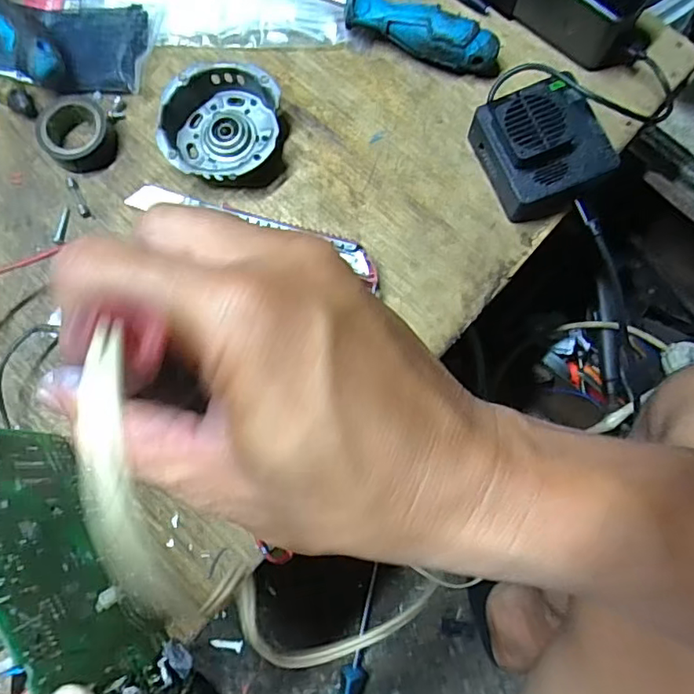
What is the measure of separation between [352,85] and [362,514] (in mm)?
358

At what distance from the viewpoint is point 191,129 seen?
1.316 feet

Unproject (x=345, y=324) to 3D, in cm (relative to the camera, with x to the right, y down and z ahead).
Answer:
(0.0, -0.6, 13.9)

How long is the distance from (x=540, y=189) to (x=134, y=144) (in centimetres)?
28.9

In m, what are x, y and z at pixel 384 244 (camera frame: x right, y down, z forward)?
(0.026, -0.072, 0.388)

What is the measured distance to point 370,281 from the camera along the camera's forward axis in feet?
1.211

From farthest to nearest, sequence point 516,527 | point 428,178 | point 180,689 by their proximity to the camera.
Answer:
point 428,178 > point 180,689 > point 516,527

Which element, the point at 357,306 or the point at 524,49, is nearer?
the point at 357,306

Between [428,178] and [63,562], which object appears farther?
[428,178]

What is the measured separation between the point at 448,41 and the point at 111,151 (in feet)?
0.829

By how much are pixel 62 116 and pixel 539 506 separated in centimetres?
41.2

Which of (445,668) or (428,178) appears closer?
(428,178)

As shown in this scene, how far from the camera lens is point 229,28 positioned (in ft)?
1.355

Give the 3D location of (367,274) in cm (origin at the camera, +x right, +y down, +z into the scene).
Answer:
(1.4, -4.9, 36.8)

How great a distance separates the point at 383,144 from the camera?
1.309 feet

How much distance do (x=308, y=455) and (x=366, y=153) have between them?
12.46 inches

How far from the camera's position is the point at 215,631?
0.652 m

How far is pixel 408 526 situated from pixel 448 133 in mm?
333

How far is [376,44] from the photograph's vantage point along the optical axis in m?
0.411

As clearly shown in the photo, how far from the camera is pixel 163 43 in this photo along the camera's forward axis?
0.414 m

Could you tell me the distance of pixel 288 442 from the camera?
0.420 ft

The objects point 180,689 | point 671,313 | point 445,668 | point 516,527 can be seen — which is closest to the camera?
point 516,527

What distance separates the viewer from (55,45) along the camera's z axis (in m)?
0.399
